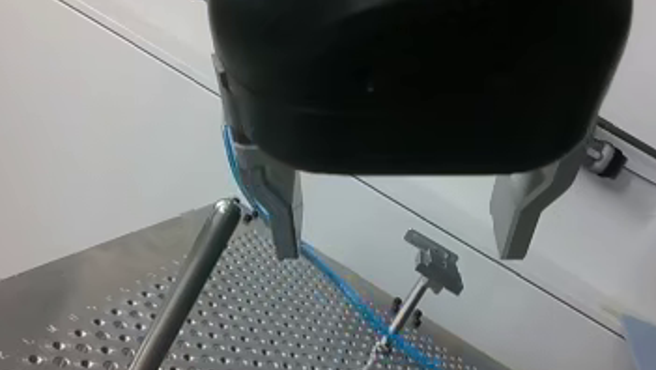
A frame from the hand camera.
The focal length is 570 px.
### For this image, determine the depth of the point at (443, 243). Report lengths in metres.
1.127

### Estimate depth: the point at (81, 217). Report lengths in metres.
1.323

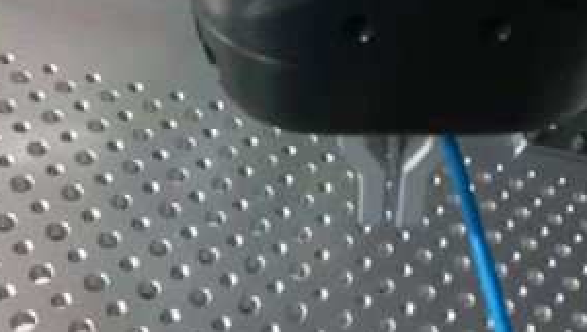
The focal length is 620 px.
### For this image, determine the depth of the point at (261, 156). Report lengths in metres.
0.312

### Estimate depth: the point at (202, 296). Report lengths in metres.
0.257

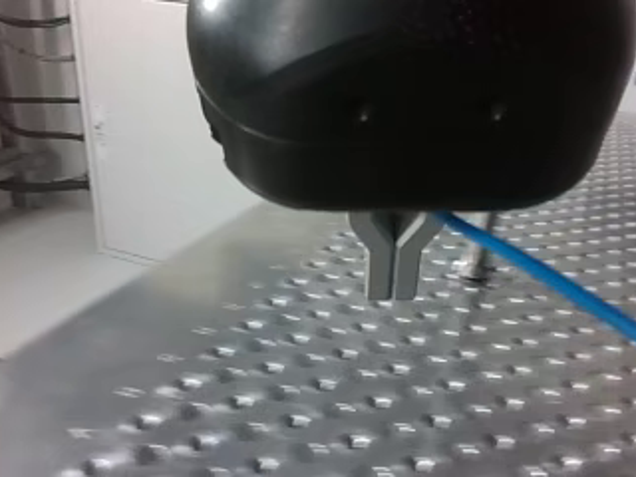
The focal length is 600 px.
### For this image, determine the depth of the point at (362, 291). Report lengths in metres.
0.267

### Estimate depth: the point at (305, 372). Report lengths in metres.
0.208

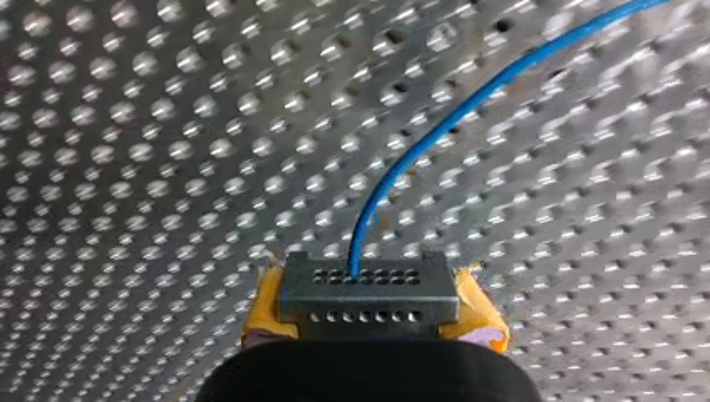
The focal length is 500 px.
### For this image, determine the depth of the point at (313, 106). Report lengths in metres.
0.207

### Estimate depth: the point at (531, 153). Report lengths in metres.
0.205

